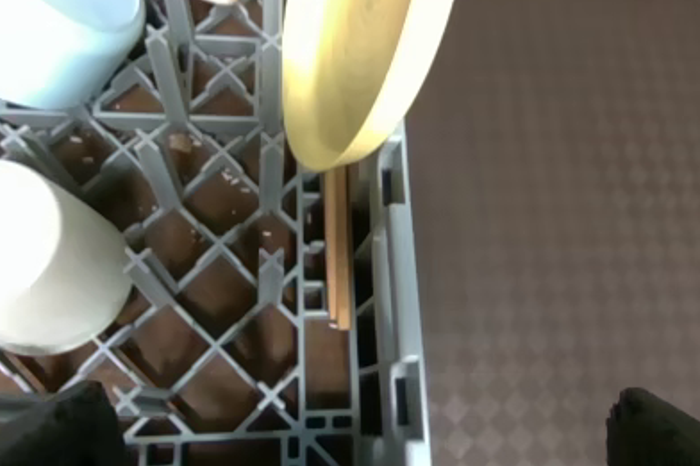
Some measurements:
Is the white cup seen at <8, 252> beyond where the jaws end up after a 3 inches advance along their pointing direction? (Y/N)

Y

Measure the sideways offset of the white cup seen at <8, 252> from the jaws.

Left: 5.1 inches

